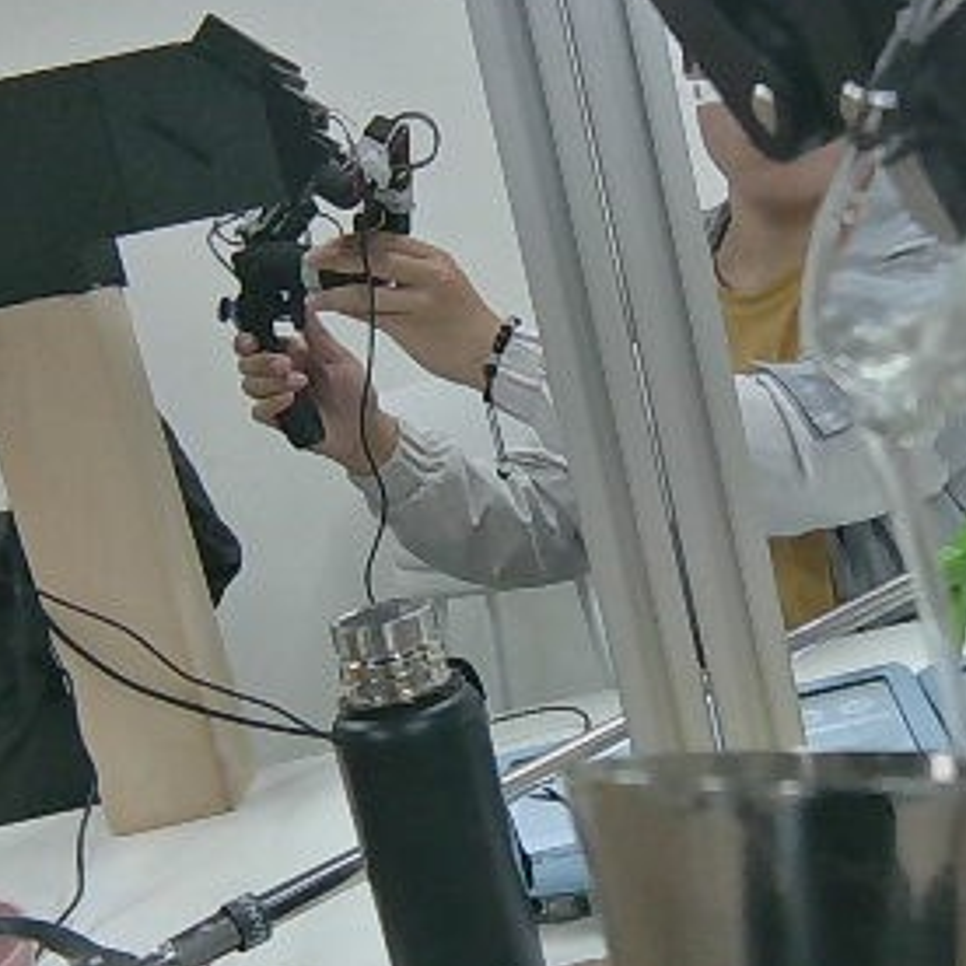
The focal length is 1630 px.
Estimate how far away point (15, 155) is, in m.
1.111
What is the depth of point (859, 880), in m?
0.116
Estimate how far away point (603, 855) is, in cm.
12.9
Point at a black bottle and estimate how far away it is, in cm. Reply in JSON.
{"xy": [414, 747], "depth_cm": 72.6}
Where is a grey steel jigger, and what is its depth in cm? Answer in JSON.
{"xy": [841, 932], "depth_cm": 11.6}
